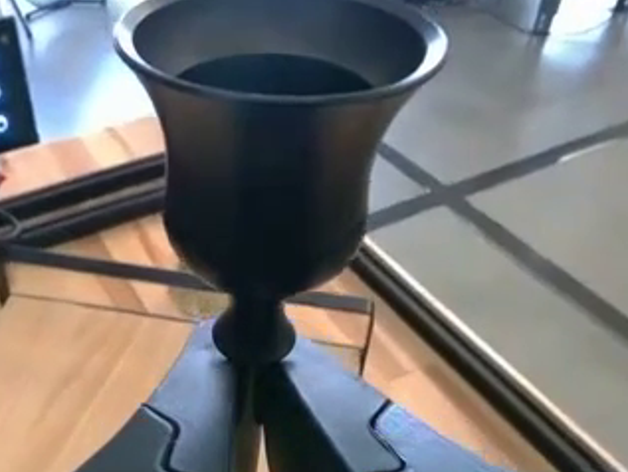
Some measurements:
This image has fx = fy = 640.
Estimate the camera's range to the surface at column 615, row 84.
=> 290 centimeters
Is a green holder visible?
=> no
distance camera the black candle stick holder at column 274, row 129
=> 7 centimeters
